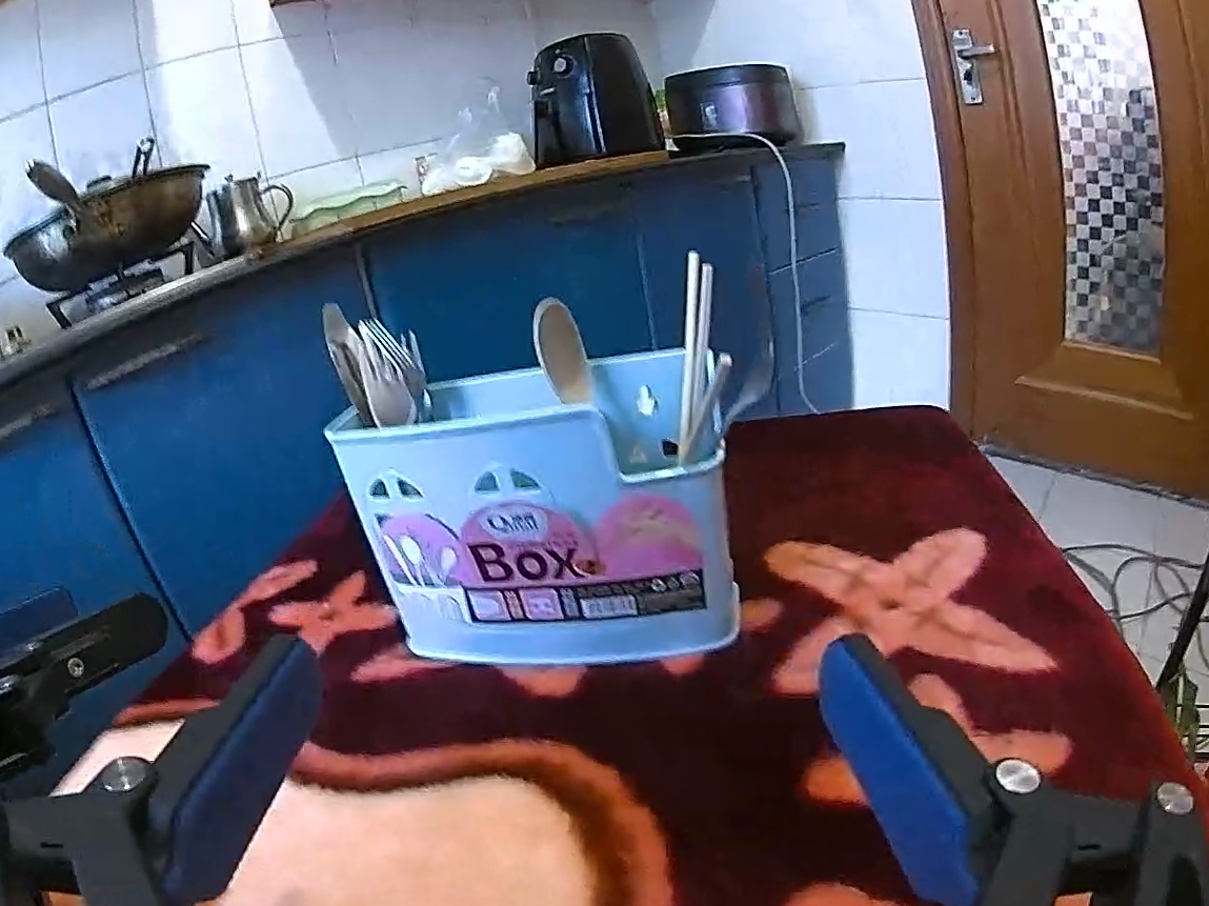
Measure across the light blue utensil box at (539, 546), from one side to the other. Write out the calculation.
Physical size ≈ 15.6 cm
Edges: (514, 372), (556, 663)
Size in pixels = √((556 − 514)² + (663 − 372)²) = 294 px
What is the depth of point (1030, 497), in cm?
121.3
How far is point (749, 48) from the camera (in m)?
1.41
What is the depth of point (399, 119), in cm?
120.0
